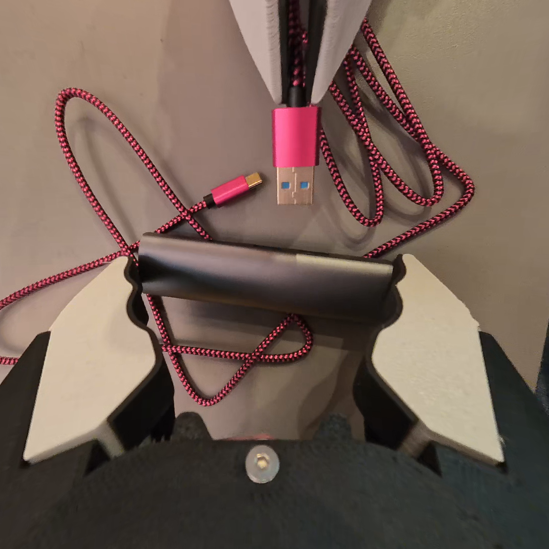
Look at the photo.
Next, the distance between the grey hub near (266, 279) and the desk near (40, 46). -> Approximately 6.4 in.
Depth reading at the desk near (40, 46)? -> Approximately 5.2 in.
What's the range from the camera to the point at (377, 162)? -> Approximately 5.2 in.
Quick one: depth of the grey hub near (266, 279)? -> Approximately 4.7 in.
